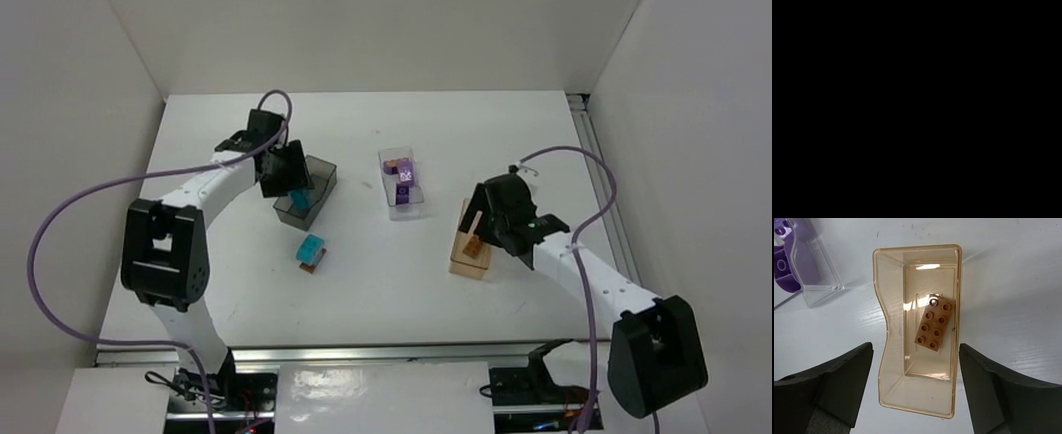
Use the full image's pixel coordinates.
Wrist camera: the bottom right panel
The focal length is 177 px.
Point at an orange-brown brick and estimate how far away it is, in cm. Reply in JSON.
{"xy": [934, 323], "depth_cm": 20.9}
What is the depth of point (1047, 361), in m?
0.196
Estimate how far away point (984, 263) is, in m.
0.196
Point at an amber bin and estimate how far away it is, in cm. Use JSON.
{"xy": [892, 353], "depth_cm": 24.7}
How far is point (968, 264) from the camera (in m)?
0.200
